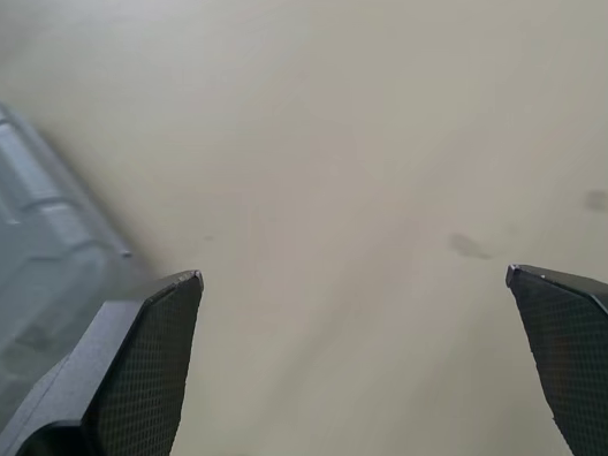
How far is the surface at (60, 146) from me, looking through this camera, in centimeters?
Close to 30.2 centimeters.
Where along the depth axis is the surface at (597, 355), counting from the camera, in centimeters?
Estimated at 6.9 centimeters.
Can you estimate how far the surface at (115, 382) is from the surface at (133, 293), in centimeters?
That's roughly 2.2 centimeters.
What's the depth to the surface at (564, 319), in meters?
0.079 meters.
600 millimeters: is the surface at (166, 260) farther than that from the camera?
No
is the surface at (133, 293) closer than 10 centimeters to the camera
Yes
